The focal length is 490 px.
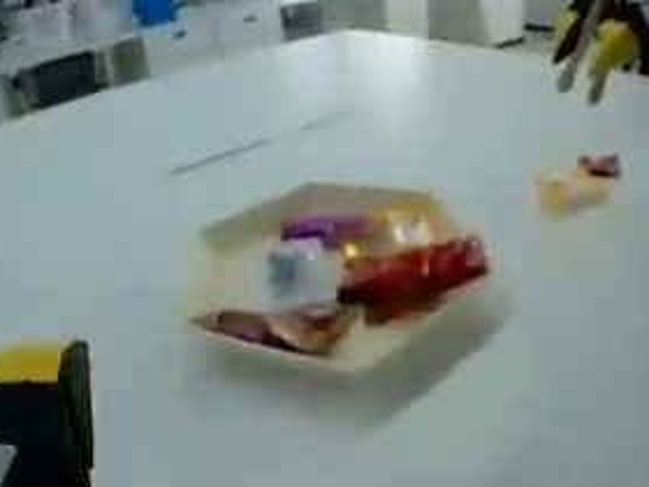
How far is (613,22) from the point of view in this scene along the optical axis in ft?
1.003

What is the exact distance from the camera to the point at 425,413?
0.259 metres

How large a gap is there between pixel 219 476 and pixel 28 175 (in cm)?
58.6

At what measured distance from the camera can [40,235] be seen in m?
0.477

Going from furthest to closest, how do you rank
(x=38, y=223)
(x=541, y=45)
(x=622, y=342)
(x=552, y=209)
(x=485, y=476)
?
(x=541, y=45), (x=38, y=223), (x=552, y=209), (x=622, y=342), (x=485, y=476)

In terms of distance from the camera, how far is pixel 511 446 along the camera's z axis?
229 mm

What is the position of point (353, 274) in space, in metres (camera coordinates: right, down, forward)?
(0.019, 0.022, 0.335)

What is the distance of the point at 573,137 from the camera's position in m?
0.531

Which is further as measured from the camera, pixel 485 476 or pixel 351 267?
pixel 351 267

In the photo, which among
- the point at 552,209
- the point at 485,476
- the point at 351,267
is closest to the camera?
the point at 485,476

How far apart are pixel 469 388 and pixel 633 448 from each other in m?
0.102

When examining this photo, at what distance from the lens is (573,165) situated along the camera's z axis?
0.474 metres

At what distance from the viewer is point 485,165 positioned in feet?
1.656

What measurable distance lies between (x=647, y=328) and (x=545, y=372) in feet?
0.270

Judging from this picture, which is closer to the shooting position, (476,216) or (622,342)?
(622,342)

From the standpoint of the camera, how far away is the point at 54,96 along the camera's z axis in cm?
278.0

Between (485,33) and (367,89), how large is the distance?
388.6cm

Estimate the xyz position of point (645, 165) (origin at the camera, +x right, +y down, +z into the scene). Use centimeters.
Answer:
(34.8, -6.9, 44.7)

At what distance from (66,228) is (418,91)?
1.869ft

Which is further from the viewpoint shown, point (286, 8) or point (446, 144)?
point (286, 8)

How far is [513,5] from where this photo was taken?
13.523 feet

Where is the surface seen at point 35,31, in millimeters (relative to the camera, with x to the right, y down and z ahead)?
(-1441, -928, 1920)

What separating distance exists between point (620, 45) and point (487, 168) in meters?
0.215
